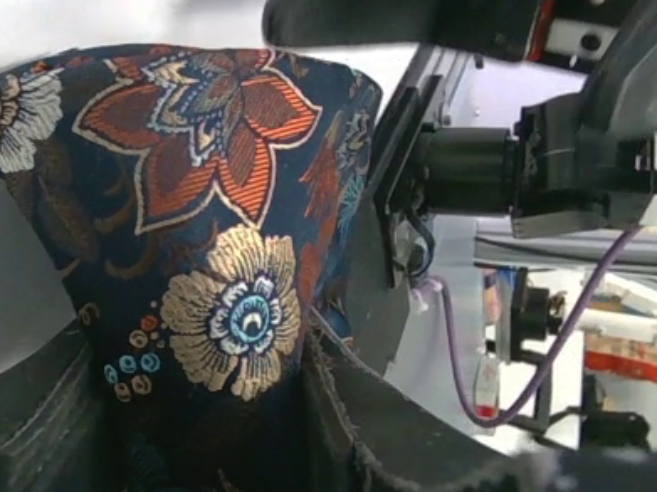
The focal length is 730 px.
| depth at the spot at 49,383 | 9.2 centimetres. |
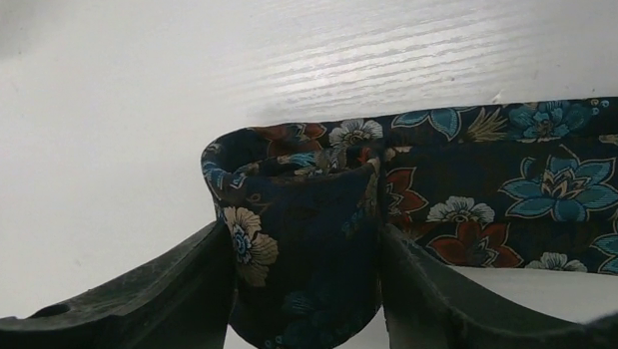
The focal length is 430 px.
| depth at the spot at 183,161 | 22.6 centimetres. |
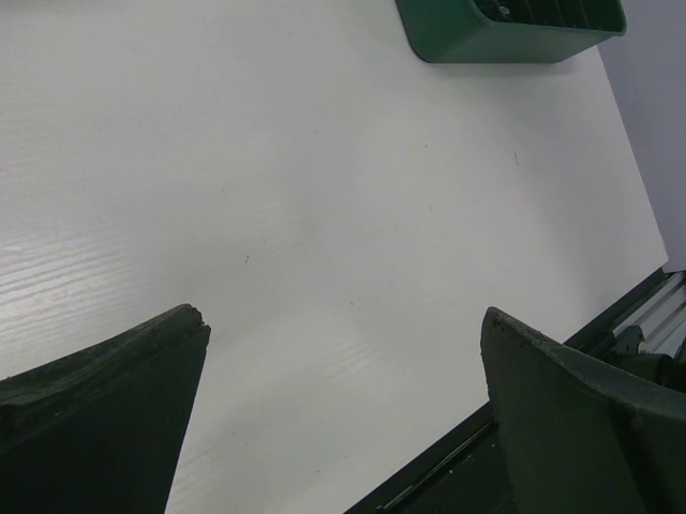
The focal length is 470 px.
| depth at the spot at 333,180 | 37.6 centimetres. |
